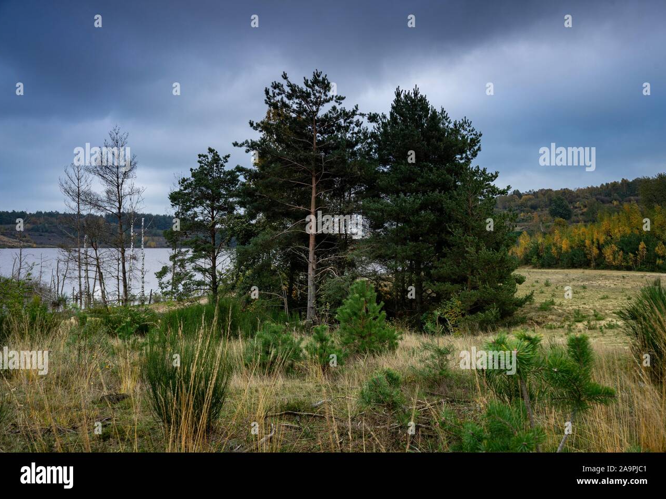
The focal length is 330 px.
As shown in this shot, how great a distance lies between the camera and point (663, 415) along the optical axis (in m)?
2.52

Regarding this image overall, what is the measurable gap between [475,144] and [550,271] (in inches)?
1013

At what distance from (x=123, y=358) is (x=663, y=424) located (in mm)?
6452

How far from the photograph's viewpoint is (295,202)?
16.7 meters

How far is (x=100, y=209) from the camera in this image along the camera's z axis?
1839cm

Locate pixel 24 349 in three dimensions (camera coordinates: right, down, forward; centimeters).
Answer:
(-479, 156, 506)

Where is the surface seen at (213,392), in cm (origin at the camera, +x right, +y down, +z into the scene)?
(-111, 133, 304)

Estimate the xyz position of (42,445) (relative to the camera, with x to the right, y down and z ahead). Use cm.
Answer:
(-239, 161, 269)

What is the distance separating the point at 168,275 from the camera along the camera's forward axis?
82.1 feet

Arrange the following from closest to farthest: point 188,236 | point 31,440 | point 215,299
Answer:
point 31,440, point 215,299, point 188,236

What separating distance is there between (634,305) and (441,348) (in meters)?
2.96

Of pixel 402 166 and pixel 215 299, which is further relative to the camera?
pixel 402 166

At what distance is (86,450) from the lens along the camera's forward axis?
2592mm

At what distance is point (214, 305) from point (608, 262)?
113 ft

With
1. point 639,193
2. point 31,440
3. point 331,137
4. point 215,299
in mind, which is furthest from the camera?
point 639,193

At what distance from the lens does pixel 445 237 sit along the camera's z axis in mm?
16250

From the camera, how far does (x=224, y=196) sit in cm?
2083

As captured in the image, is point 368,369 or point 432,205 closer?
point 368,369

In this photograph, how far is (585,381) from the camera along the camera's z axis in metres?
1.79

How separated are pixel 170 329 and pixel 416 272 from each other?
15.3 metres

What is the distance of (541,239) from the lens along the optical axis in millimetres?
42331

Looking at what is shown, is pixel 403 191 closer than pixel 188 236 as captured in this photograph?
Yes

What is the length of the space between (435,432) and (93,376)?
4.46 meters
